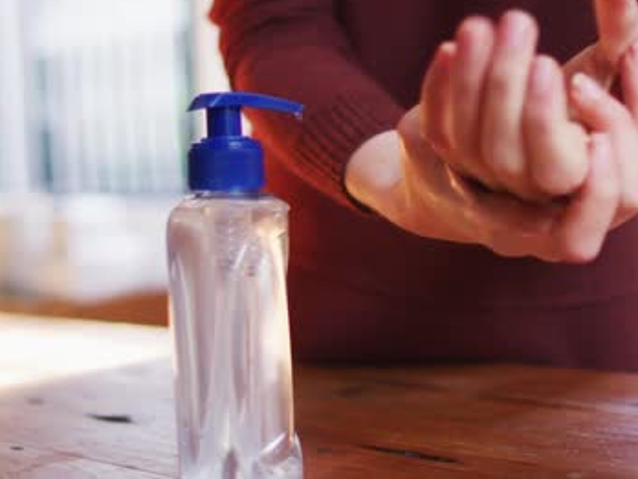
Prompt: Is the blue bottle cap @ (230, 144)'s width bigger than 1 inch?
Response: Yes

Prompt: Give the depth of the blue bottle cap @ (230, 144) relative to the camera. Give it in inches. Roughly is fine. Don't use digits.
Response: Twenty-three inches

